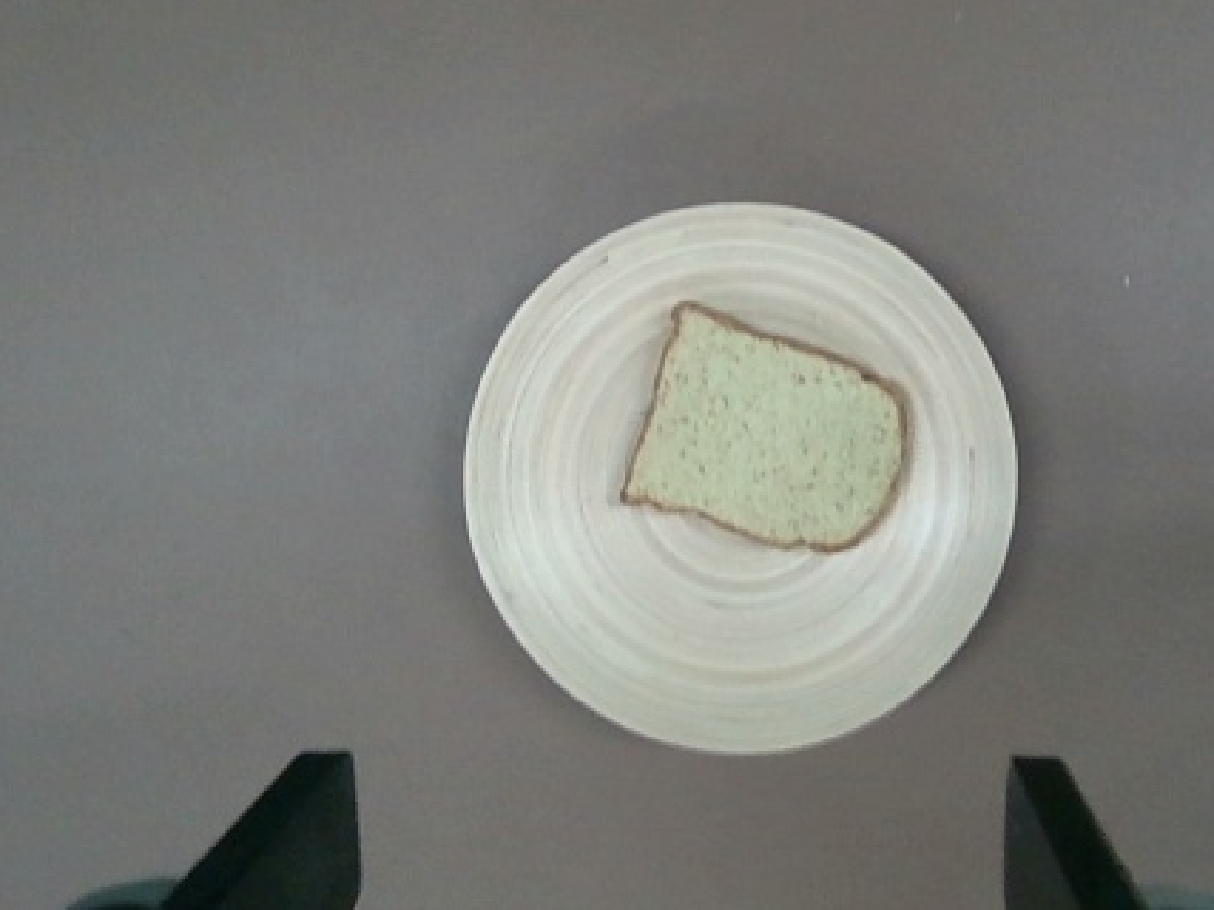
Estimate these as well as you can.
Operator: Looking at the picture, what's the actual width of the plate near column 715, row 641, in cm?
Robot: Something like 31 cm.
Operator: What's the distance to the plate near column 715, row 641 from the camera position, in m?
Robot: Roughly 0.63 m from the viewpoint.
